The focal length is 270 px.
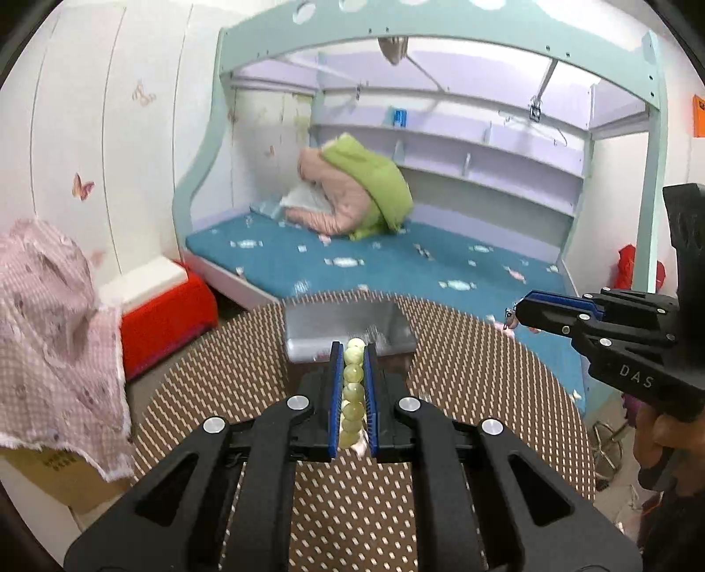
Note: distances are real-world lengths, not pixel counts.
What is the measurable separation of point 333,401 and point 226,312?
1561 millimetres

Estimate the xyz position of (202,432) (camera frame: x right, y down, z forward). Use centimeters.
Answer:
(-3.9, 3.8, 5.3)

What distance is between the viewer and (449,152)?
146.4cm

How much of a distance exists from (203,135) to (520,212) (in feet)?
6.283

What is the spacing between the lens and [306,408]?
72mm

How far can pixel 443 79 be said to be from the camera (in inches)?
50.23

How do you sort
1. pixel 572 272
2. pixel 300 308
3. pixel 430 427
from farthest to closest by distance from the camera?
1. pixel 572 272
2. pixel 300 308
3. pixel 430 427

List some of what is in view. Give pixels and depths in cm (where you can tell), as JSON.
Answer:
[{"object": "round patterned table", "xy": [485, 387], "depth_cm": 31.3}, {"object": "pale green bead bracelet", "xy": [353, 392]}, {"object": "grey tray", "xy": [343, 324], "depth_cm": 36.4}, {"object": "pink checked cloth", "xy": [52, 330]}]

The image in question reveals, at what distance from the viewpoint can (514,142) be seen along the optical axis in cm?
123.6

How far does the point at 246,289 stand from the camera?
1062 mm

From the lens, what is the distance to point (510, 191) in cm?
133.2

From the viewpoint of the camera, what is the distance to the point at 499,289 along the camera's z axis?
1.105 metres

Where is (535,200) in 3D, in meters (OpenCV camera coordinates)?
(1.064, -0.487, 1.266)

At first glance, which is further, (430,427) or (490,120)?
(490,120)

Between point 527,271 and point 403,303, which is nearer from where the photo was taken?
point 403,303

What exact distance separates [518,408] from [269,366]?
33.4cm

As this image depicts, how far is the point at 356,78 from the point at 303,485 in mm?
2138

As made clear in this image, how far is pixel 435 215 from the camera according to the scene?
1.722 metres
